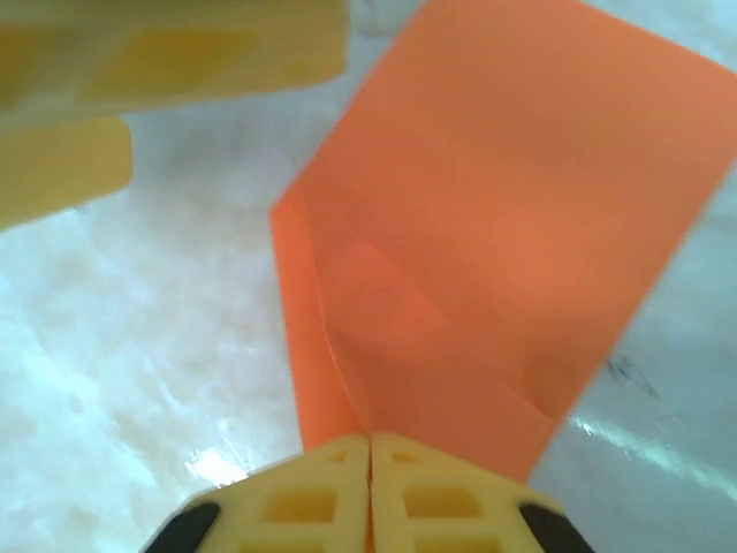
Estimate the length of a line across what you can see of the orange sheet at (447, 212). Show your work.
Real size ~ 10.0 cm
Endpoints: (331, 136), (622, 327)
Size in pixels = sqrt((622 - 331)**2 + (327 - 136)**2) = 348 px
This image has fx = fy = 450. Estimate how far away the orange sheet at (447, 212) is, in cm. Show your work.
Distance from the camera = focal length * real size / size in pixels = 450 * 10.0 / 348 = 12.9 cm
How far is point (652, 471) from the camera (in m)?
0.114
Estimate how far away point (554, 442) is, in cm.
11.8
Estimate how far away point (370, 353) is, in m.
0.129
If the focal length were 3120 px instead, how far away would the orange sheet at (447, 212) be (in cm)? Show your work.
Distance from the camera = focal length * real size / size in pixels = 3120 * 10.0 / 348 = 89.7 cm
